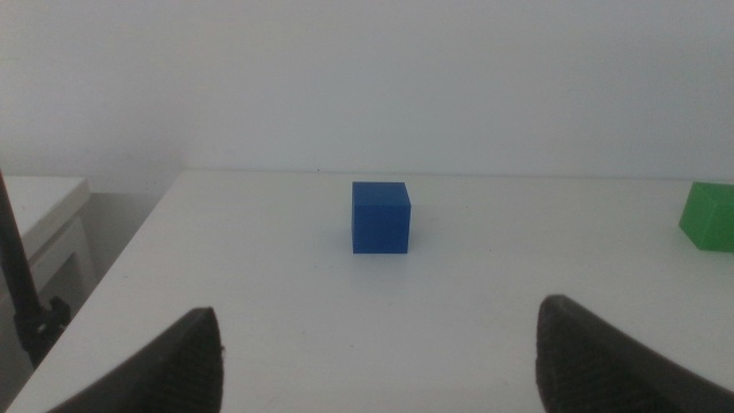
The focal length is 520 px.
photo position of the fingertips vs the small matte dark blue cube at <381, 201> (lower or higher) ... lower
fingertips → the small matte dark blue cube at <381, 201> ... 357 millimeters
